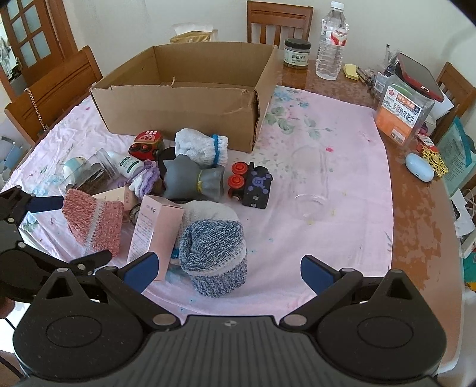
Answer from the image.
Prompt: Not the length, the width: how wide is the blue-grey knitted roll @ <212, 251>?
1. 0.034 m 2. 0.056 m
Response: 2. 0.056 m

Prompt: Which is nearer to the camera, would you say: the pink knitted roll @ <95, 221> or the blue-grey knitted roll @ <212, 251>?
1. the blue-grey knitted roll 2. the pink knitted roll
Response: 1. the blue-grey knitted roll

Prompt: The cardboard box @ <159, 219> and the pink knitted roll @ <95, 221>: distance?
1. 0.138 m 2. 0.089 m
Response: 2. 0.089 m

